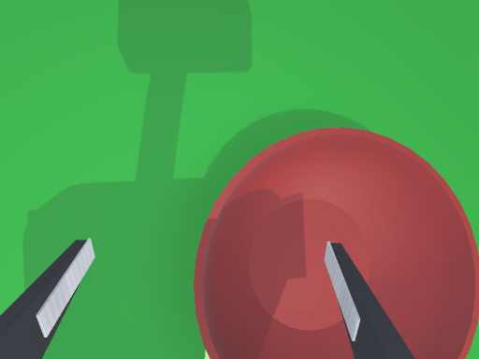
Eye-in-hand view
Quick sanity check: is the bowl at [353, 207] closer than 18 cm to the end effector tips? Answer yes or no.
yes

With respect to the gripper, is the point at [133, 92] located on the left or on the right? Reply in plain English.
Left, judging by the image.

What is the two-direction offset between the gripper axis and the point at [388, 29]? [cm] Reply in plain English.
10 cm right and 7 cm up.

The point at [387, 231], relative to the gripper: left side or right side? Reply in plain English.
Right, I think.

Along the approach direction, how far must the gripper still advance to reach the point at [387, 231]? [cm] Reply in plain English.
Roughly 4 cm.

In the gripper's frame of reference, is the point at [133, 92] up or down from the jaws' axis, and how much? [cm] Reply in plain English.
Approximately 4 cm up.

